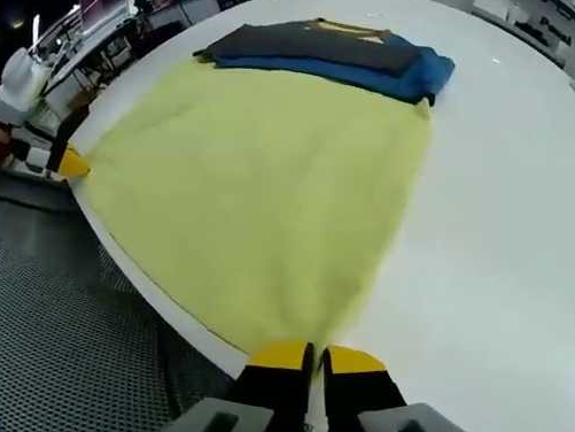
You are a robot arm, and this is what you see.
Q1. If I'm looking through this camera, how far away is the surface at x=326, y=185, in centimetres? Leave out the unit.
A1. 15.9

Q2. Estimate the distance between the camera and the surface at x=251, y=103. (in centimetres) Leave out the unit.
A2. 21.4

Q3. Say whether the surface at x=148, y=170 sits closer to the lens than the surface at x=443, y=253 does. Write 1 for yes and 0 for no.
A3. 0

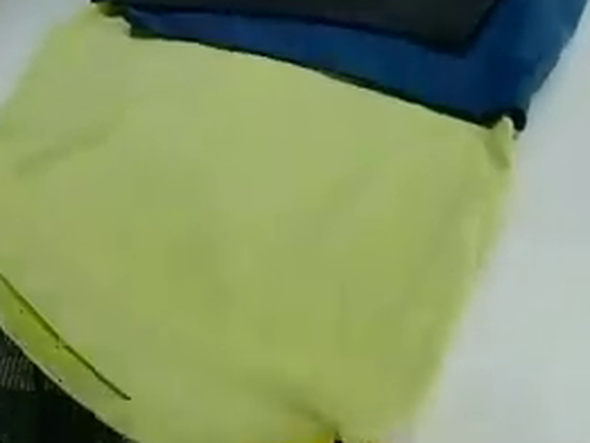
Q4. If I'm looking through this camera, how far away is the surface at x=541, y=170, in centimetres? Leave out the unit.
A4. 20.3

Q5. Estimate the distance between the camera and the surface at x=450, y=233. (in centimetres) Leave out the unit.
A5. 20.0

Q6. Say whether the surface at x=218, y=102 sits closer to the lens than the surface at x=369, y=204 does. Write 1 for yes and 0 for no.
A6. 0

